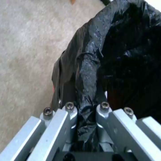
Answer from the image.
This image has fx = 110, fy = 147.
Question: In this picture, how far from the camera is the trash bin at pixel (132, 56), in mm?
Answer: approx. 211 mm

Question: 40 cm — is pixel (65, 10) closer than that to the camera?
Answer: no

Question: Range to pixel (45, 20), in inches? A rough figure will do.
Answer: approx. 20 in

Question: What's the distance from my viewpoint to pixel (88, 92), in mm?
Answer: approx. 101 mm

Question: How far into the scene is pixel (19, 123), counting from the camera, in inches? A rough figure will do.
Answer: approx. 12 in

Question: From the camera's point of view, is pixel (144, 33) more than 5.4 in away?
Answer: yes

